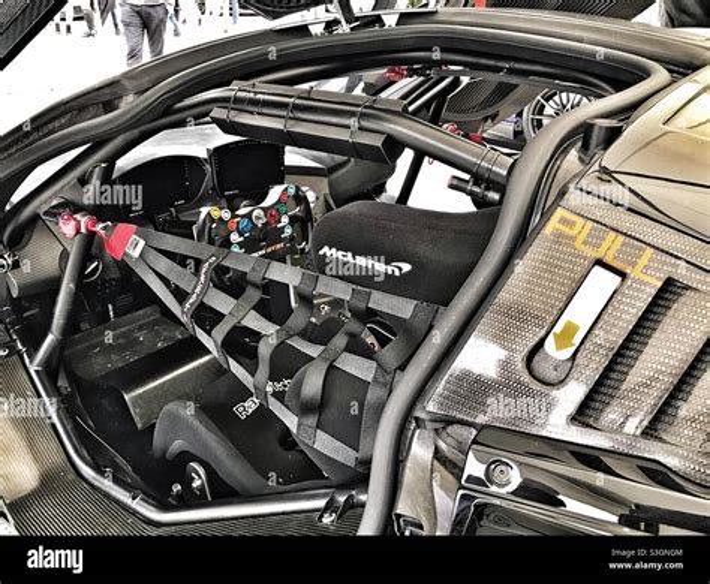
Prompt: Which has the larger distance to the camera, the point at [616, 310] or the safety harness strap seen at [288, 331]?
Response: safety harness strap seen at [288, 331]

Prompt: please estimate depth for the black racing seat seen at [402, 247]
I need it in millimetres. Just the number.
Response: 2451

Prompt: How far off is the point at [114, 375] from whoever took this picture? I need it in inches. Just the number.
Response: 121.8

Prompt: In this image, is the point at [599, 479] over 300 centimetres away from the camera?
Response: nope

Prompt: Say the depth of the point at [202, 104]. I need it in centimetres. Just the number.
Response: 279.3

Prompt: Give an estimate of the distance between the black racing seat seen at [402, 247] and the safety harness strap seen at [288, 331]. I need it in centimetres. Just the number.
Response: 34.3

